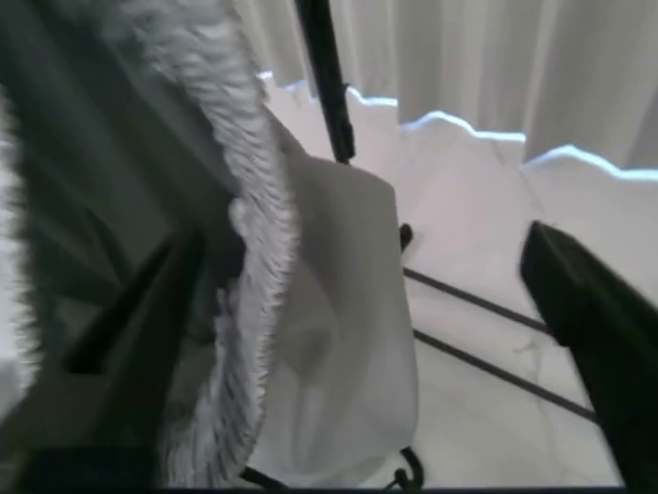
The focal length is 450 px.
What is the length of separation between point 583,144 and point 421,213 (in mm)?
486

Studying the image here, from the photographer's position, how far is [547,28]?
3.432 feet

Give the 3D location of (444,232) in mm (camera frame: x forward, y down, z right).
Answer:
(1203, -40, 314)

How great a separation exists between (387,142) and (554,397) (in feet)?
2.935

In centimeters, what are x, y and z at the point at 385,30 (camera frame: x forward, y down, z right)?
(131.9, -64.7, 17.0)

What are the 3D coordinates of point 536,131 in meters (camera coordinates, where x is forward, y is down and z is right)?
(1.236, -0.326, 0.583)

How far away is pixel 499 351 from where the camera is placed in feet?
3.246

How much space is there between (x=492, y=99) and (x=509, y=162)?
19.1 cm

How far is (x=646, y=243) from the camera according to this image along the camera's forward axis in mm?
1076

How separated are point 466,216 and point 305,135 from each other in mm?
626

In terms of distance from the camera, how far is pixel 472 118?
1.391m

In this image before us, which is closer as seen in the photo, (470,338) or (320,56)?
(320,56)

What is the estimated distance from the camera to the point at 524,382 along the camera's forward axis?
3.091ft

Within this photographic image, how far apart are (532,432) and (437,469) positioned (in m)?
0.205

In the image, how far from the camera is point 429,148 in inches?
55.15

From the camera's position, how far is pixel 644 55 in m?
0.967

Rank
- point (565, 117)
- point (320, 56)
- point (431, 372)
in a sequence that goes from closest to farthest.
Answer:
point (320, 56), point (431, 372), point (565, 117)

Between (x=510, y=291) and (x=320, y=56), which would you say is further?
(x=510, y=291)

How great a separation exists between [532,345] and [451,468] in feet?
1.061

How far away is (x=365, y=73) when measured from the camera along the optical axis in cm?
151.9

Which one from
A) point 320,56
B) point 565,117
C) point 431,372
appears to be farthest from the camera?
point 565,117

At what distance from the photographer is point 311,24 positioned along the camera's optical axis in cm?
58.6

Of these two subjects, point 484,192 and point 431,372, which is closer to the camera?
point 431,372
